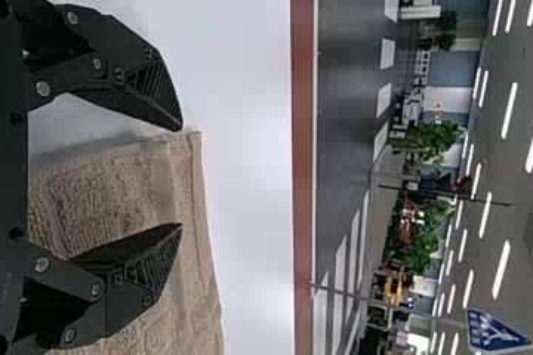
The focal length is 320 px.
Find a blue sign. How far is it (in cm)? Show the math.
Position in the image: (493, 335)
Edge pixels: (468, 332), (520, 332)
Size in pixels = 520 - 468 = 52 px
Real size ~ 41.8 cm
Distance from the camera = focal length * real size / size in pixels = 320 * 41.8 / 52 = 257.2 cm
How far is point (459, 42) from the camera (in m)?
13.011
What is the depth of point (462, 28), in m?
12.766
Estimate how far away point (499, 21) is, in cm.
967.3
